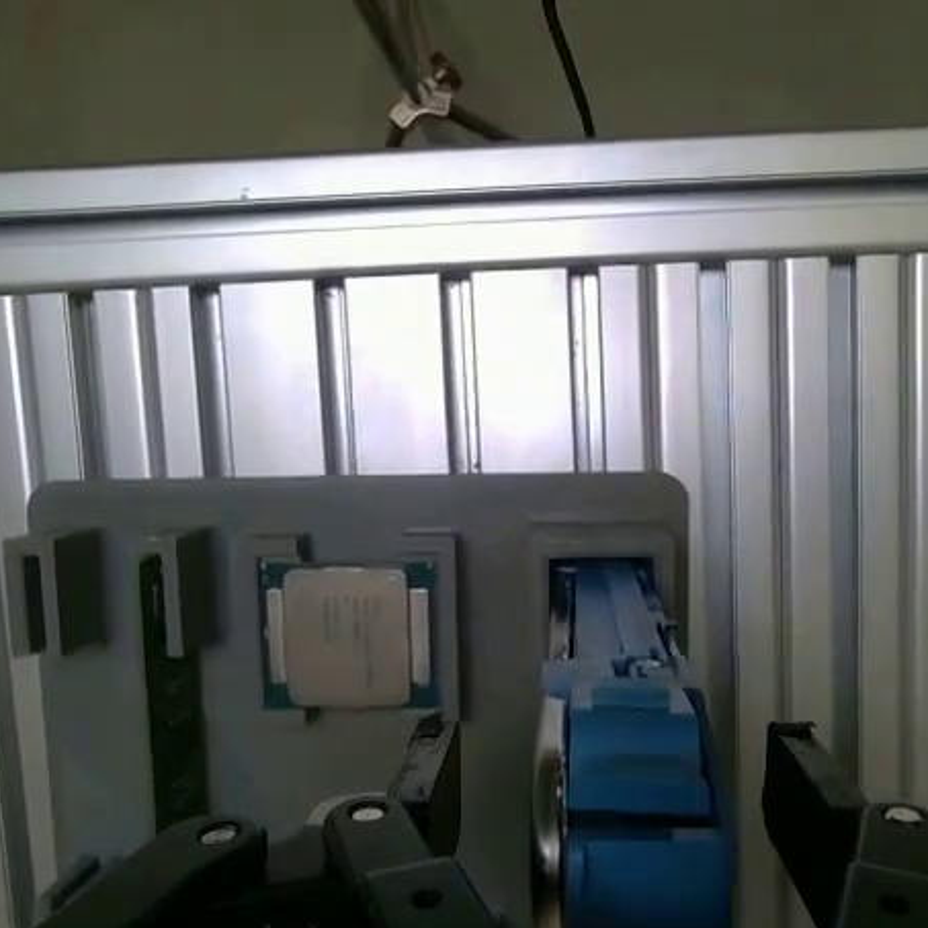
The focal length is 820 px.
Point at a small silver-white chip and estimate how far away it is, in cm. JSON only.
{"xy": [347, 613], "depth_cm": 23.7}
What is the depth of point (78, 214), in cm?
24.9
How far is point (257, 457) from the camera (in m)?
0.253
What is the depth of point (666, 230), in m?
0.248
